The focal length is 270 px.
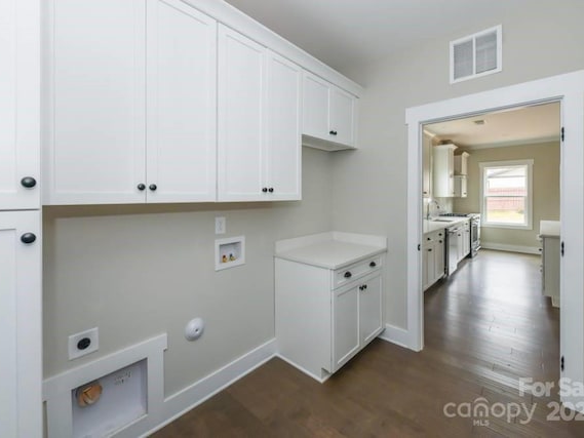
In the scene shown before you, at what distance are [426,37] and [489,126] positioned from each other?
11.7 feet

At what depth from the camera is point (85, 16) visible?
1110mm

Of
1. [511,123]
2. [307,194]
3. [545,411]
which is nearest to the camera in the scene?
[545,411]

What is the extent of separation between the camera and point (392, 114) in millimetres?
2473

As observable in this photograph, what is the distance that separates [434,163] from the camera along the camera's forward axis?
5.50 m

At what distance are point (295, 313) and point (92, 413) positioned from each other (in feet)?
4.37

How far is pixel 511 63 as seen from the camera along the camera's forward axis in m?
1.90

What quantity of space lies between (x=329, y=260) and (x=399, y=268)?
0.83 m

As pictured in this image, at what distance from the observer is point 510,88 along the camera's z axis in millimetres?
1891

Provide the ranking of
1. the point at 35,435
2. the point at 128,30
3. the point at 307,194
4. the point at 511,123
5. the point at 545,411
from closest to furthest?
the point at 35,435 → the point at 128,30 → the point at 545,411 → the point at 307,194 → the point at 511,123

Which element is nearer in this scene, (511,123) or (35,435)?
(35,435)

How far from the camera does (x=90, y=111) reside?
44.6 inches

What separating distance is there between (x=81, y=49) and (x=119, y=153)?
41 centimetres

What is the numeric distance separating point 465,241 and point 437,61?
170 inches

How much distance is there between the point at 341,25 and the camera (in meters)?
2.05

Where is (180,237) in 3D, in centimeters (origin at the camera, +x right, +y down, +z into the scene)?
(-70, 12, 173)

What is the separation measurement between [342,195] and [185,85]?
1848 millimetres

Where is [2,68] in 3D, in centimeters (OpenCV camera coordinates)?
(-87, -46, 85)

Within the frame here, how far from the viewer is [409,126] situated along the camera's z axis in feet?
7.79

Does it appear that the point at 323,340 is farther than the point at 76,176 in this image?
Yes

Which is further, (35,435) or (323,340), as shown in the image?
(323,340)

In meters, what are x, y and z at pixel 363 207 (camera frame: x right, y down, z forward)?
(0.71, -0.11, 2.70)

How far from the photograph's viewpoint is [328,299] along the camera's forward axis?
1.95m
